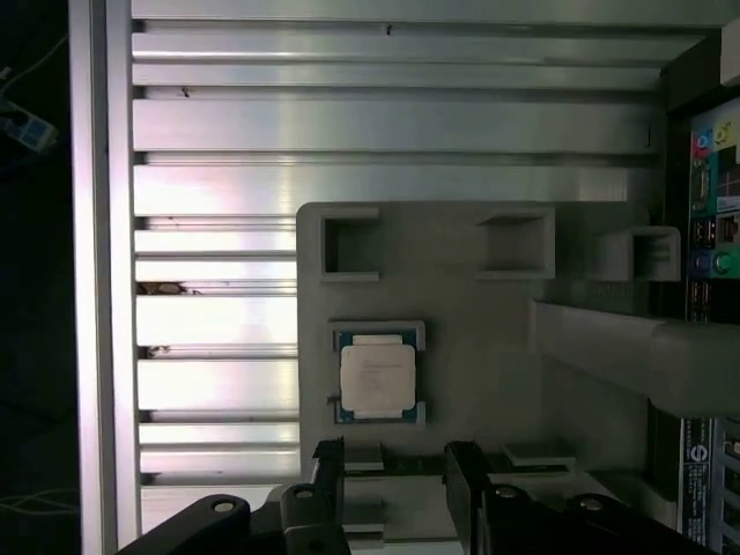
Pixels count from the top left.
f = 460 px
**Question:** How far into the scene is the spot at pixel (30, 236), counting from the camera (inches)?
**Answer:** 41.3 in, roughly.

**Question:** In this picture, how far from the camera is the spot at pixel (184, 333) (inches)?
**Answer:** Approximately 11.1 in.

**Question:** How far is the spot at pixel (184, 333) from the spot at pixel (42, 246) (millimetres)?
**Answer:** My estimate is 1015 mm.

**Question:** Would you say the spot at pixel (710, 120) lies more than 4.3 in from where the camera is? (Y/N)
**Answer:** Y

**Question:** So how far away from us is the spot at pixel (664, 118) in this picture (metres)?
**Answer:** The spot at pixel (664, 118) sits about 0.271 m away.

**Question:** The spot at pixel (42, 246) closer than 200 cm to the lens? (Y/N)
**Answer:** Y

